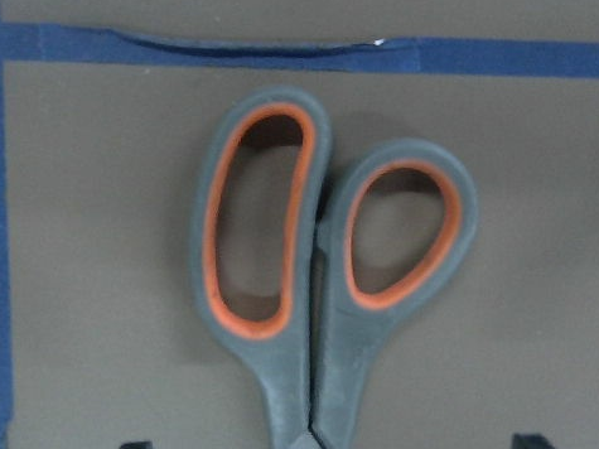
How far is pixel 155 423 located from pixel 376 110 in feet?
0.368

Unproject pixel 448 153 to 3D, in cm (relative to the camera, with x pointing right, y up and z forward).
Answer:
(4.2, 2.0, 16.8)

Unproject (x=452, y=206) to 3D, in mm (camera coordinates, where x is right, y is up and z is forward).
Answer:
(44, 5, 170)

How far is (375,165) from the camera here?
0.162m

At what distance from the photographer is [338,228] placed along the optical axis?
0.538 ft

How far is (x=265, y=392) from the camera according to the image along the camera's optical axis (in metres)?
0.169

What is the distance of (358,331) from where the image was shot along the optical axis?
0.167m

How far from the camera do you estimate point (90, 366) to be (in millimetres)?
169

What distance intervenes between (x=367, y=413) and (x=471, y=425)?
33 mm

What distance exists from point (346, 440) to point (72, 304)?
0.296 feet

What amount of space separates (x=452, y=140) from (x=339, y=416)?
87 millimetres

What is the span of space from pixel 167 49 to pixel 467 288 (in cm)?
11.0

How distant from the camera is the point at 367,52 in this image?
165 millimetres

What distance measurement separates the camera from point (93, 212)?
6.45 inches

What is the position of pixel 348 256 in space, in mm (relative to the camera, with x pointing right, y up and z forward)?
(14, -9, 167)

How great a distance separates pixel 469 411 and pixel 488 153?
3.10 inches

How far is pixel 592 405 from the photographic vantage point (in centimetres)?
18.3

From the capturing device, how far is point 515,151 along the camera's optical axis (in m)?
0.172
